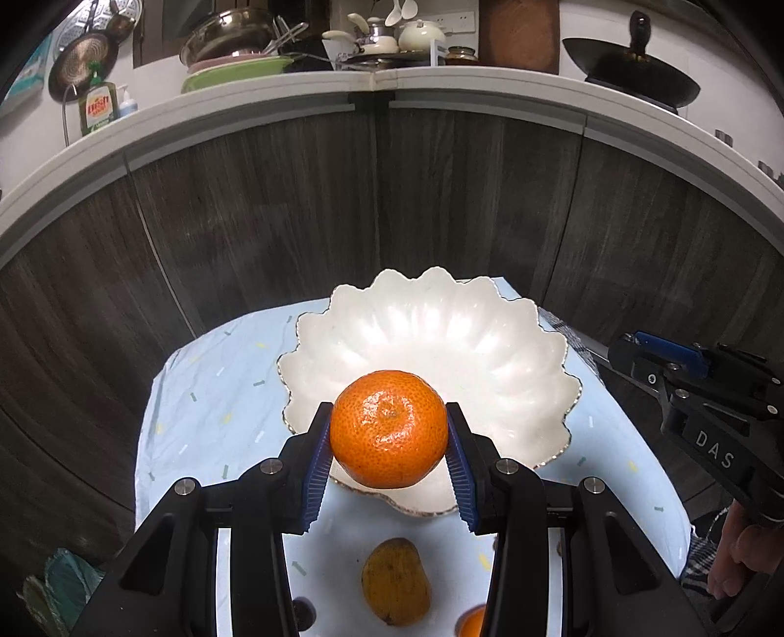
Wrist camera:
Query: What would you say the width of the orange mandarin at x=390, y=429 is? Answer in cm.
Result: 3.9 cm
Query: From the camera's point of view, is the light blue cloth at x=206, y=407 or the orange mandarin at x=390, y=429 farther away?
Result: The light blue cloth
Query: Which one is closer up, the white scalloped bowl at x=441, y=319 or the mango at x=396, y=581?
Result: The mango
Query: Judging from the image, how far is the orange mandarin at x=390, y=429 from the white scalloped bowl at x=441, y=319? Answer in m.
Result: 0.294 m
